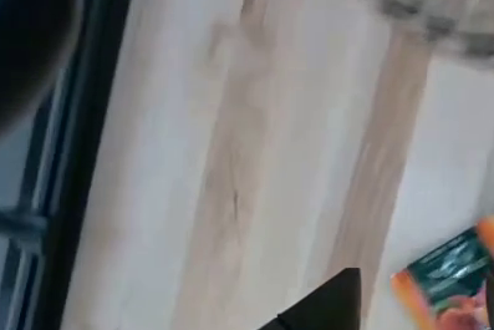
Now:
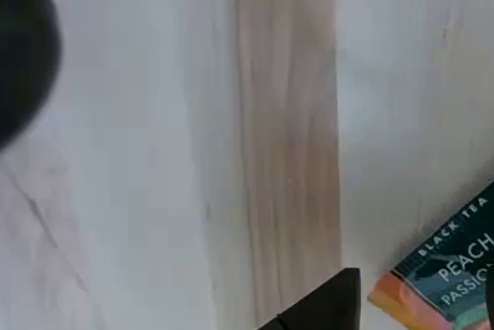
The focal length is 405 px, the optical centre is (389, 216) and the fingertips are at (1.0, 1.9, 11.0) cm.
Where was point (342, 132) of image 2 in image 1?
[399, 195]
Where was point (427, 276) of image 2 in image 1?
[423, 276]
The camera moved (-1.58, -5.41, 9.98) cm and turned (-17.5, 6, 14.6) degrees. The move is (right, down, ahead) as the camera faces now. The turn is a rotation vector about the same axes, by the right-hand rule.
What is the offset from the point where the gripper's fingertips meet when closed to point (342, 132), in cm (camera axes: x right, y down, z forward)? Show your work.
Match in image 1: (399, 195)
Lens distortion: small
Corrected for the turn = (399, 195) rotated by (17.5, -6, -14.6) degrees = (333, 69)
Shift in y = 69 − 132 = -63 px
Pixels from centre = 69 − 216 = -147 px
Depth = (focal length × move down − pixels from centre × move ahead) / shift = (405 × (-5.41) − (-147) × 9.98) / (-63) = (-2191.05 − (-1467.06)) / (-63) = -723.99 / (-63) = 11.5 cm
Right of the camera = (x − centre x) × depth / focal length = (342 − 389) × 11.5 / 405 = -1.3 cm
Down from the camera = (y − centre y) × depth / focal length = (132 − 216) × 11.5 / 405 = -2.4 cm
Offset = (right, down, depth) − fingertips = (-1.3, -2.4, 11.5) − (1.0, 1.9, 11.0) = (-2.3, -4.3, 0.5) cm
Between the fingers? no
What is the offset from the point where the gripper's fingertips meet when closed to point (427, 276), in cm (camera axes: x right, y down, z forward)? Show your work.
Match in image 1: (423, 276)
Lens distortion: small
Corrected for the turn = (423, 276) rotated by (17.5, -6, -14.6) degrees = (379, 147)
Shift in y = 147 − 276 = -129 px
Pixels from centre = 147 − 216 = -69 px
Depth = (focal length × move down − pixels from centre × move ahead) / shift = (405 × (-5.41) − (-69) × 9.98) / (-129) = (-2191.05 − (-688.62)) / (-129) = -1502.43 / (-129) = 11.6 cm
Right of the camera = (x − centre x) × depth / focal length = (427 − 389) × 11.6 / 405 = 1.1 cm
Down from the camera = (y − centre y) × depth / focal length = (276 − 216) × 11.6 / 405 = 1.7 cm
Offset = (right, down, depth) − fingertips = (1.1, 1.7, 11.6) − (1.0, 1.9, 11.0) = (0.1, -0.2, 0.6) cm
Between the fingers? maybe
